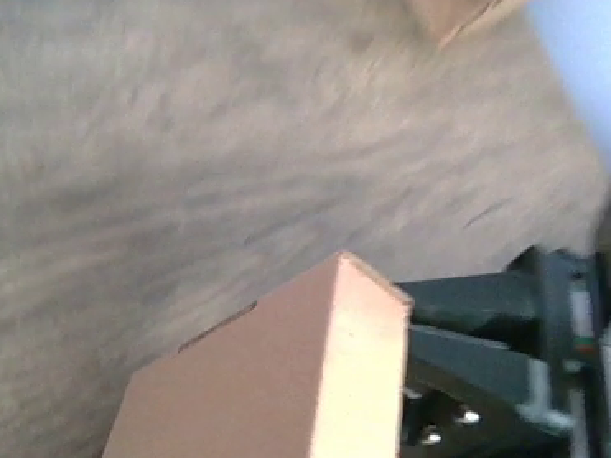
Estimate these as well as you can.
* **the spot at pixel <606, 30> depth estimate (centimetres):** 64.4
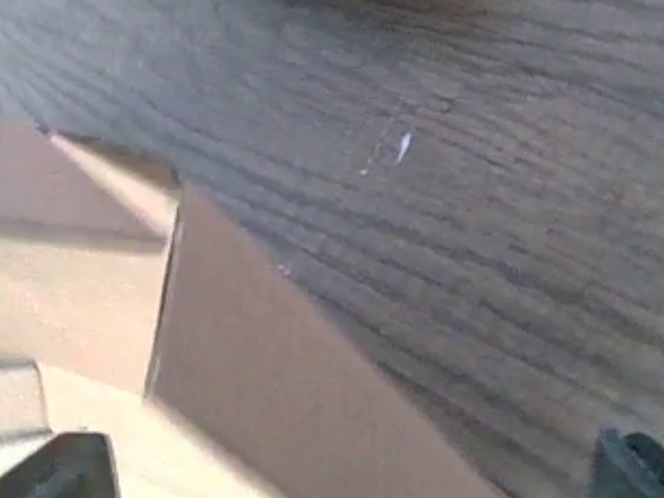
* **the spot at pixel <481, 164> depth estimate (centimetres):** 28.8
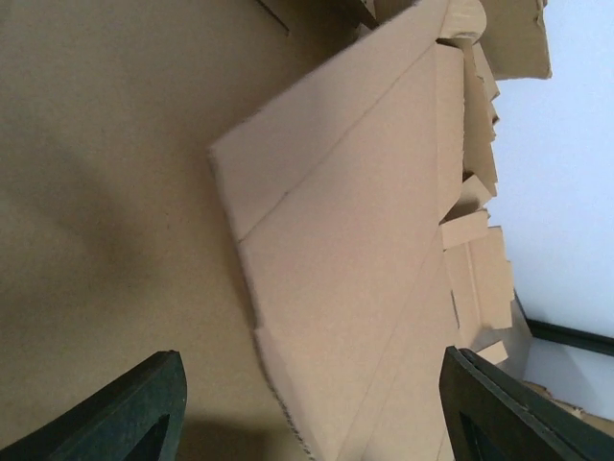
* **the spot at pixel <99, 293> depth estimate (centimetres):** 10.4
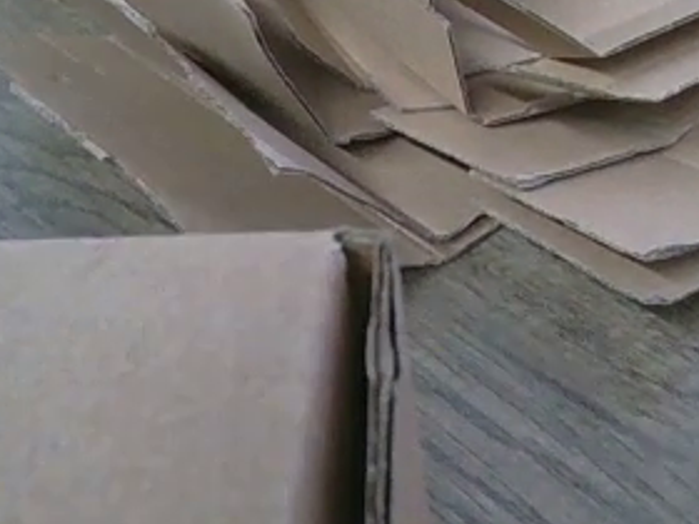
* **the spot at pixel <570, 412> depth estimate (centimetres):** 21.2
